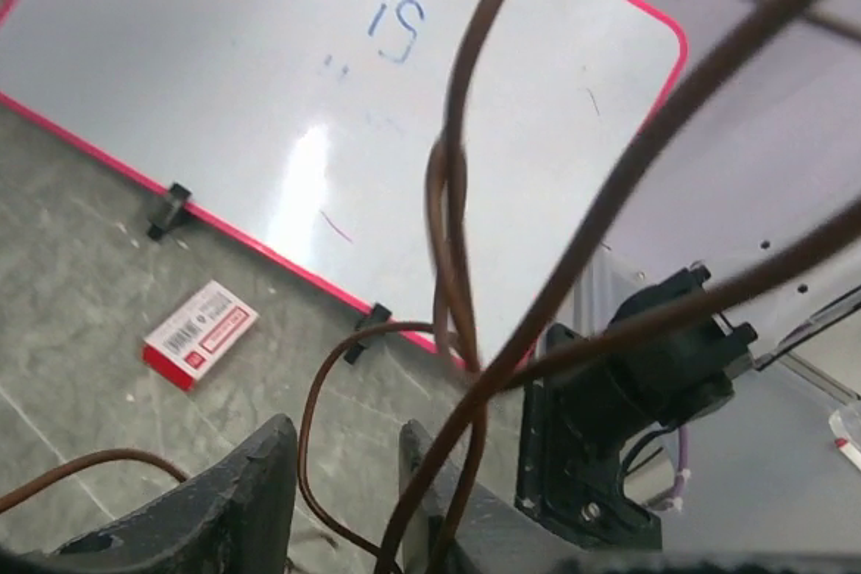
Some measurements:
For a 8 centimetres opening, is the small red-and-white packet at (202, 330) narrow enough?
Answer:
yes
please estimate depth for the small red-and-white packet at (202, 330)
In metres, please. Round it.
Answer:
0.37 metres
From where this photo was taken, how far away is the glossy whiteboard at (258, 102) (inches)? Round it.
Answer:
17 inches
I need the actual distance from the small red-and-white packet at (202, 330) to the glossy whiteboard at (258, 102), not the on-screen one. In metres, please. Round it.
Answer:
0.17 metres
